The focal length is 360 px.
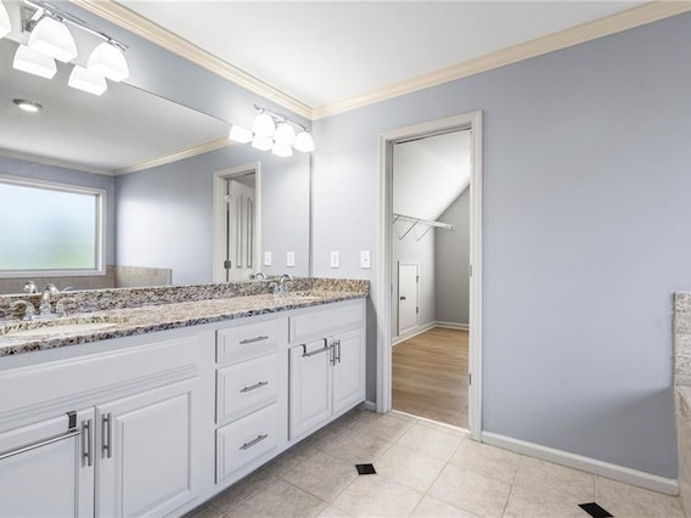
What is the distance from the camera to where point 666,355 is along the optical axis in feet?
5.78

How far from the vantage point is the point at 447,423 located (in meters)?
2.44

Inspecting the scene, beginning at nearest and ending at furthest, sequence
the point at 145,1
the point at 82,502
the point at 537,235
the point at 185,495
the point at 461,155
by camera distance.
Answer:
the point at 82,502, the point at 185,495, the point at 145,1, the point at 537,235, the point at 461,155

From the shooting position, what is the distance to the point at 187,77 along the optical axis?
2056 mm

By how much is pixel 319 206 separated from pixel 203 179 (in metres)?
0.92

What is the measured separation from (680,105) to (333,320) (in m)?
2.03

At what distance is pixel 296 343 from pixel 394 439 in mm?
893

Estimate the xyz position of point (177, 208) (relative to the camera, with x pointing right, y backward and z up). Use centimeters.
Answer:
(-98, -207, 29)

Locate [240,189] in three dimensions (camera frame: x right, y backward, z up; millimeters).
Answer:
(-727, -2464, 481)

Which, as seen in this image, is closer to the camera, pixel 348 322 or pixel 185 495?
pixel 185 495

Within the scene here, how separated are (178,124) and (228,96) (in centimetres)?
41

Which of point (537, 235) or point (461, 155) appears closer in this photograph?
point (537, 235)

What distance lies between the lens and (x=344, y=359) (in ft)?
7.81

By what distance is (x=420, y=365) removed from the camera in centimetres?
377

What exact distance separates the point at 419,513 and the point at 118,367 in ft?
4.47

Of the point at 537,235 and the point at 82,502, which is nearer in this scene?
the point at 82,502

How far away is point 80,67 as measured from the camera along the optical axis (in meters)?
1.60

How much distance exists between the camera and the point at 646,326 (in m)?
1.80

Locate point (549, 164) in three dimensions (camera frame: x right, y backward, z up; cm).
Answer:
(111, -202, 51)

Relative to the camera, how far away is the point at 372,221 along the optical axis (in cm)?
259

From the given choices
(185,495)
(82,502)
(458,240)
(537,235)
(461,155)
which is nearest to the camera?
(82,502)

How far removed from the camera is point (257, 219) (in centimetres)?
258

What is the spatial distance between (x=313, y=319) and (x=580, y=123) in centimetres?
177
